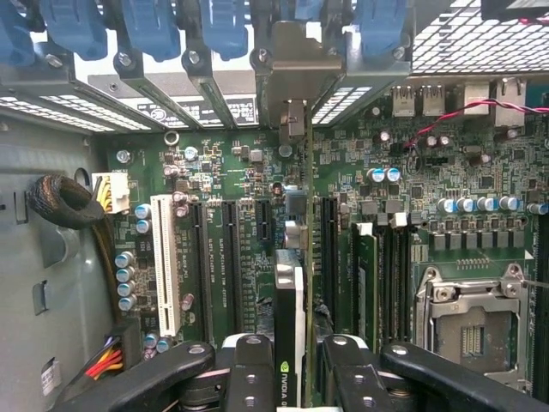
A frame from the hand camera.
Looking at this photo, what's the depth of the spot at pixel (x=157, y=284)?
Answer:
From the lens, the spot at pixel (x=157, y=284) is about 0.20m away.
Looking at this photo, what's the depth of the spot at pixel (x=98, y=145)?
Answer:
From the lens, the spot at pixel (x=98, y=145) is about 0.20m away.
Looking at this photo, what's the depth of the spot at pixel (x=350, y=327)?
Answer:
From the lens, the spot at pixel (x=350, y=327) is about 0.22m away.
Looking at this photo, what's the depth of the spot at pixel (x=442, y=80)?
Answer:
From the lens, the spot at pixel (x=442, y=80) is about 0.18m away.
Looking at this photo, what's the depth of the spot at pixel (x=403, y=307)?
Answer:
From the lens, the spot at pixel (x=403, y=307) is about 0.22m away.
